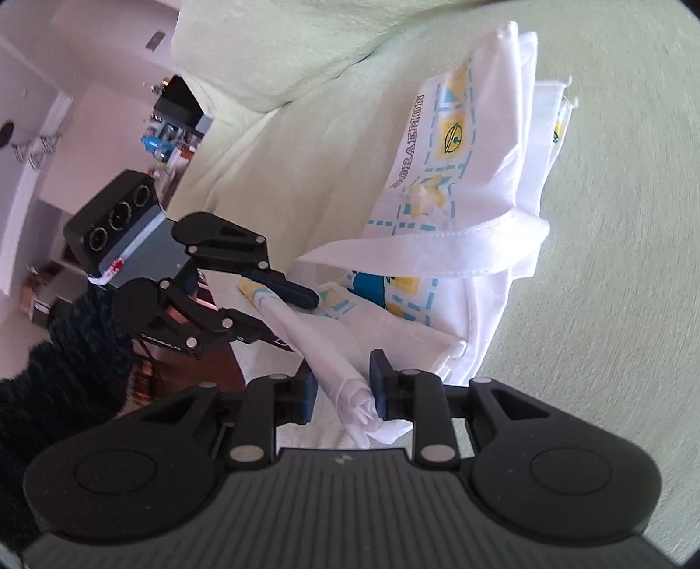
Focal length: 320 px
Report the depth value at point (320, 163). A rough figure will do. 43 cm.
Report the depth value at point (555, 506). A rough figure will do. 3 cm.
Report the depth value at point (378, 65). A rough figure will do. 40 cm.
Report the depth value at point (358, 398). A rough figure will do. 11 cm.
Report the depth value at point (238, 94). A rough figure will do. 78 cm.
Report the depth value at point (517, 328). A rough figure will do. 16 cm.
